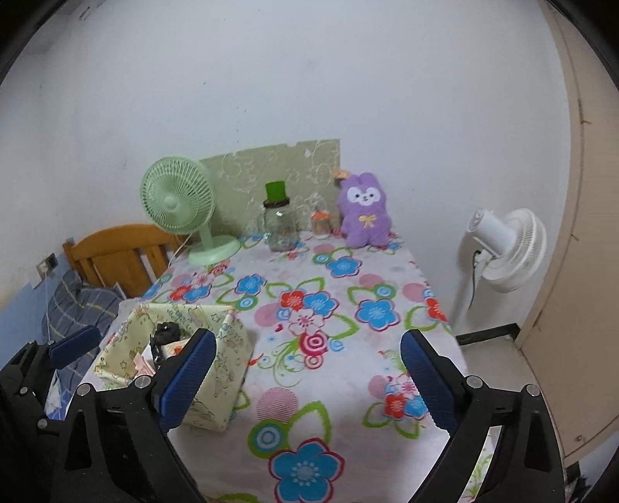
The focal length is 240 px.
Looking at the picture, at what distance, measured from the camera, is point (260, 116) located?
1.958ft

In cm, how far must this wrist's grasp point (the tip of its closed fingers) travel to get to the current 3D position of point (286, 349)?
25.9

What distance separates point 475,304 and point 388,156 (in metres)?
0.80

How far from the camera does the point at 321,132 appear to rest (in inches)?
24.30

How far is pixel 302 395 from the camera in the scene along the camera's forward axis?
0.954 ft

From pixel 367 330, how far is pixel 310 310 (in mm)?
118

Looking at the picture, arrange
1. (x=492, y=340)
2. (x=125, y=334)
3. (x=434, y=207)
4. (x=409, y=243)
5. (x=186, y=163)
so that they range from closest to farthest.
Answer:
(x=125, y=334)
(x=186, y=163)
(x=434, y=207)
(x=409, y=243)
(x=492, y=340)

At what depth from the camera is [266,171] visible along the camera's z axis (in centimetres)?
68.9

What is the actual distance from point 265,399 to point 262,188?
2.004 ft

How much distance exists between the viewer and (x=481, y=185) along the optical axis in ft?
2.09

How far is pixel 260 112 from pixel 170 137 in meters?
0.33

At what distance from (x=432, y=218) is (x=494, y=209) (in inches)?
11.09

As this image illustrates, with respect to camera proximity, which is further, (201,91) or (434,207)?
(434,207)

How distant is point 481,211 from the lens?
1.872 feet

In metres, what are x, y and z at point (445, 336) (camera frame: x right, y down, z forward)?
(0.229, 0.119, 0.338)

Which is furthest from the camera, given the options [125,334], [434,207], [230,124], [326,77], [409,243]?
[409,243]

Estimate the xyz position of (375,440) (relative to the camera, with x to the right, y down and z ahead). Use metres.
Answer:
(0.080, 0.208, 0.219)

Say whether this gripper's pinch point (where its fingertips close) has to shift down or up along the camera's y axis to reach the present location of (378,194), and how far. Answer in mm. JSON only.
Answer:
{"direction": "up", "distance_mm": 233}

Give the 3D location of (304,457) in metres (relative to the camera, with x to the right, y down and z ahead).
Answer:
(-0.004, 0.224, 0.212)

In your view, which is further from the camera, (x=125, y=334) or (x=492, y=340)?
(x=492, y=340)

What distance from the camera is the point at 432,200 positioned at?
27.20 inches

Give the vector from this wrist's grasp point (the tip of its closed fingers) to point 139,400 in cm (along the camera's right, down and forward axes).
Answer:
(-7.0, 1.9, -6.2)

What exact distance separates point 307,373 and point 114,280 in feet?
3.75

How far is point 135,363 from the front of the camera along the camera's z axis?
292 millimetres

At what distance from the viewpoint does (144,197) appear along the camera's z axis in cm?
50.6

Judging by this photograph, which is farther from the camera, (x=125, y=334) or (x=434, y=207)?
(x=434, y=207)

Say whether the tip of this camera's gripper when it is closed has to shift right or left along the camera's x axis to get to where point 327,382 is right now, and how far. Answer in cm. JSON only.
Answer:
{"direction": "right", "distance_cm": 2.7}
